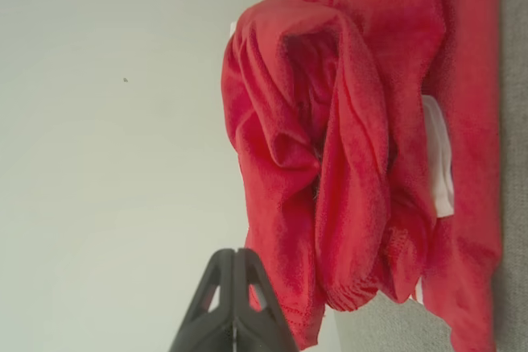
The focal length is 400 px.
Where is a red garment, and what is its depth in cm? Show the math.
Pixel: (380, 24)
Edge pixels: (237, 150), (497, 149)
Size in pixels = √((497 - 237)² + (150 - 149)²) = 260 px
True size ≈ 12.8 cm
Depth = focal length · true size / size in pixels = 400 · 12.8 / 260 = 19.7 cm
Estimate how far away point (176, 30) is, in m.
0.524
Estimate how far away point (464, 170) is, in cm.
19.0
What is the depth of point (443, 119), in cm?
19.9
